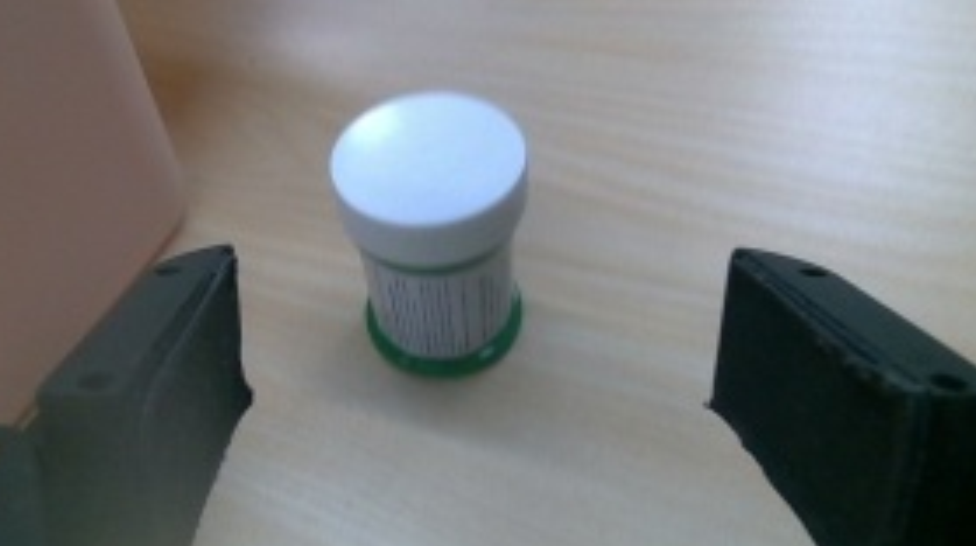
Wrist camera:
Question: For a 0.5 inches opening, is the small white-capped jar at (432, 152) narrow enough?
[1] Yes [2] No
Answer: 2

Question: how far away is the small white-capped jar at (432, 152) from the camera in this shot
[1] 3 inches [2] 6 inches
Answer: 2

